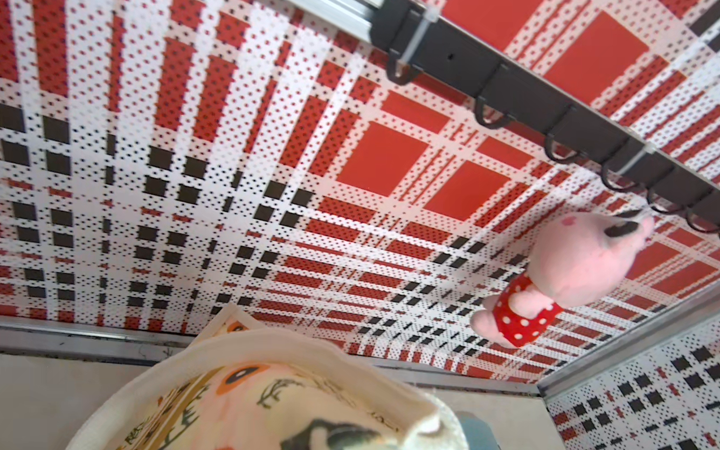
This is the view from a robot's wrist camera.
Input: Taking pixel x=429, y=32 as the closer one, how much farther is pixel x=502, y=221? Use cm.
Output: 23 centimeters.
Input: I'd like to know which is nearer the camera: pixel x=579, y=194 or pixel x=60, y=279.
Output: Pixel x=60, y=279.
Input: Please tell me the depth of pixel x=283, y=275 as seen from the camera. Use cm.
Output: 48 centimeters.
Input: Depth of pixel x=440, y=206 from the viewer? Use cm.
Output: 44 centimeters.
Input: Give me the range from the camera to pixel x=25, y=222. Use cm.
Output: 32 centimeters.
